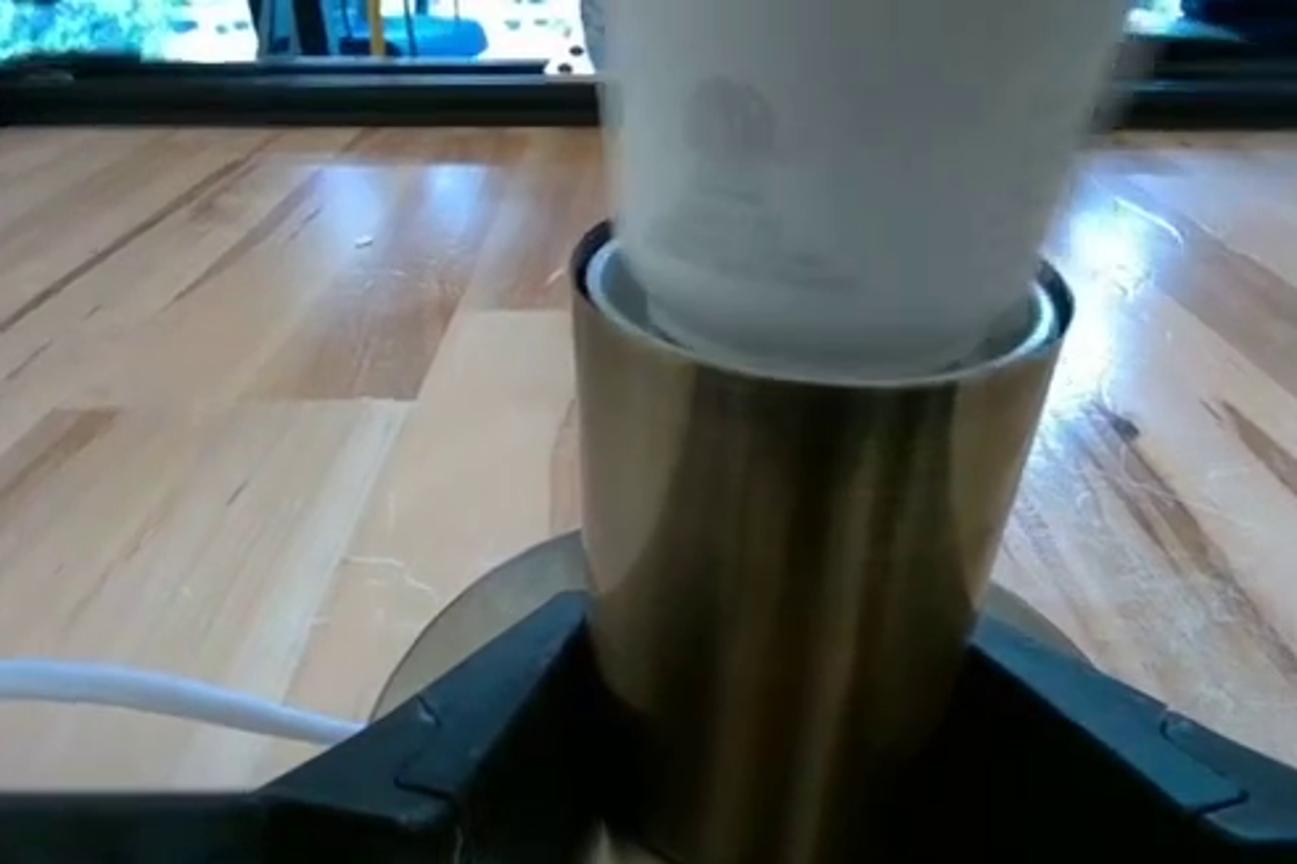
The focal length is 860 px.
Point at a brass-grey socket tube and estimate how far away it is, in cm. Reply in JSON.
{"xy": [796, 500], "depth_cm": 6.4}
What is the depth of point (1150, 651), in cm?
14.0
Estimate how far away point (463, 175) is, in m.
0.377
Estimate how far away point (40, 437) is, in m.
0.196
